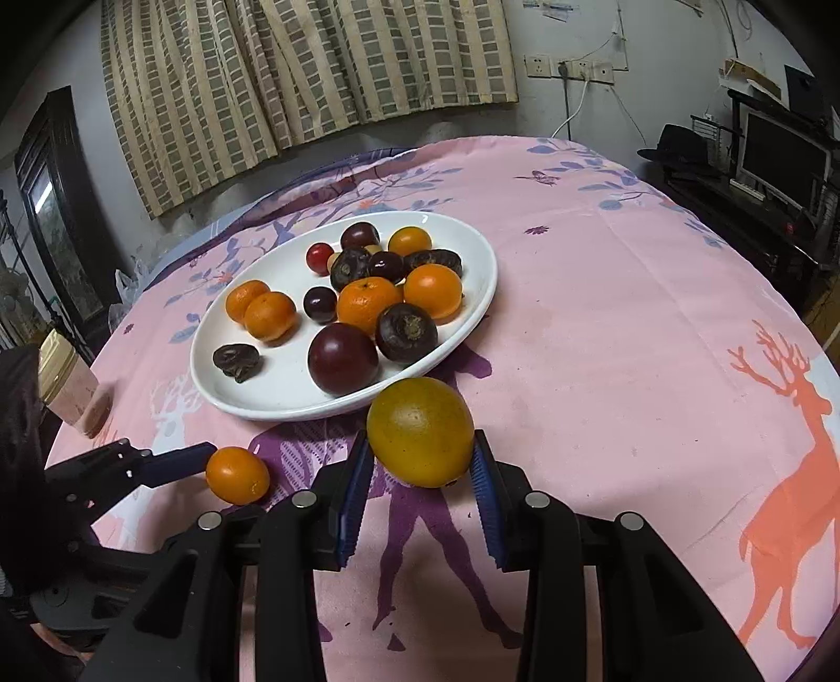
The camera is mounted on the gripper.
Could a parallel gripper set to 2cm close around the yellow-green round fruit? Answer yes or no.
Answer: no
how far away is the pink deer-print cloth at 631,365 from the yellow-green round fruit at 421,429
Reply in plain English.
Answer: Roughly 14.2cm in a straight line.
distance the white oval plate at 284,392 and the small orange at 433,287
Reply in plain English.
Answer: ~12.0cm
